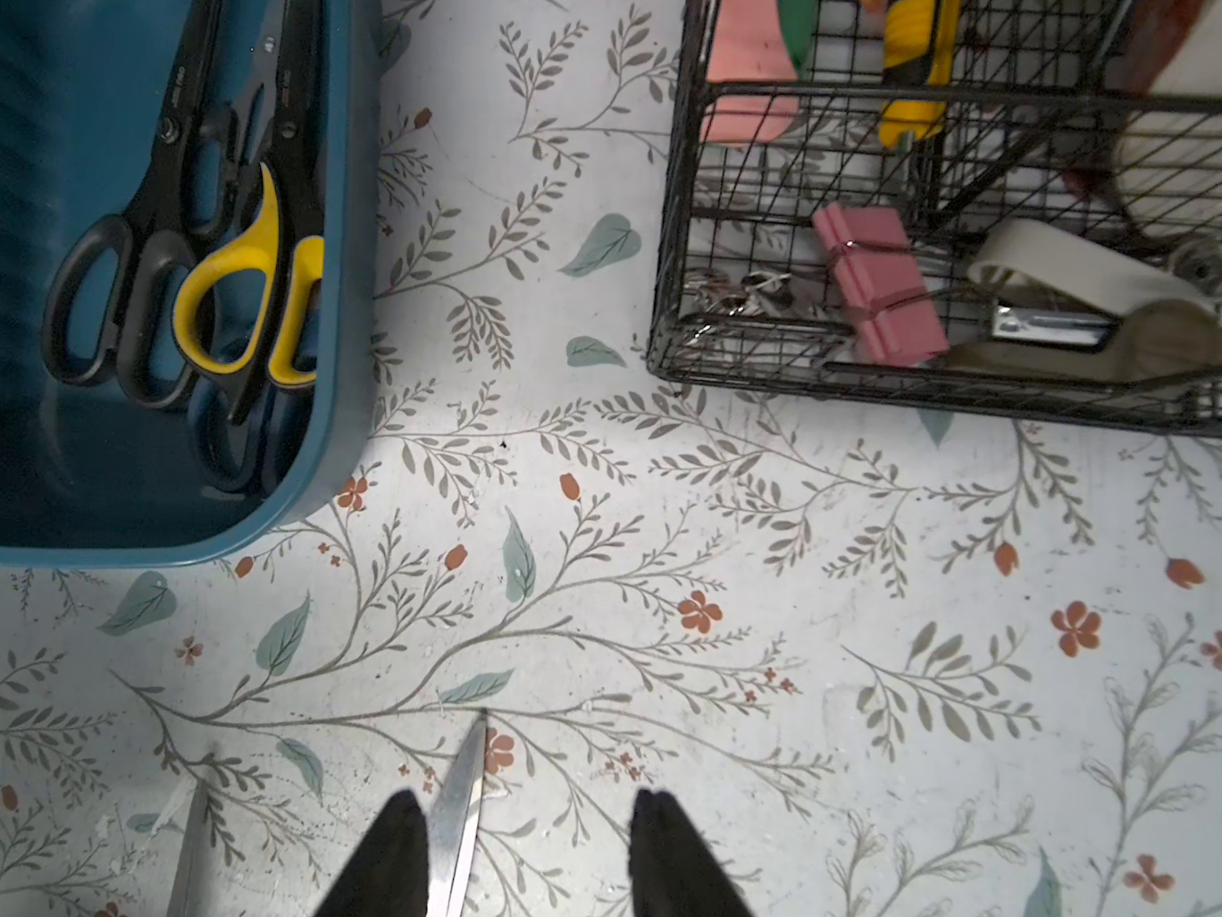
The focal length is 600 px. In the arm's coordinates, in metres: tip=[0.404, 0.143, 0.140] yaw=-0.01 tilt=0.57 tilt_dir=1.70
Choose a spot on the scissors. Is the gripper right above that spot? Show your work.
Scissors: at (280, 247)
Spot straight below the gripper: (572, 665)
Error right in the image ~ -0.108 m
Error up in the image ~ 0.144 m
Image right, in the arm's axes = (cos(yaw), sin(yaw)) = (cos(-0.01), sin(-0.01)) = (1.000, -0.010)
Image up, in the arm's axes = (-sin(yaw), cos(yaw)) = (0.010, 1.000)
Move = error right * image right + error up * image up = -0.108 * (1.000, -0.010) + 0.144 * (0.010, 1.000) = (-0.107, 0.145) m
Target = tip + move = (0.404, 0.143) + (-0.107, 0.145) = (0.297, 0.288) m
Length of the move = sqrt((-0.107)**2 + 0.145**2) = 0.180 m
Lined up (within 0.02 m)? 0.180 >= 0.02, so no
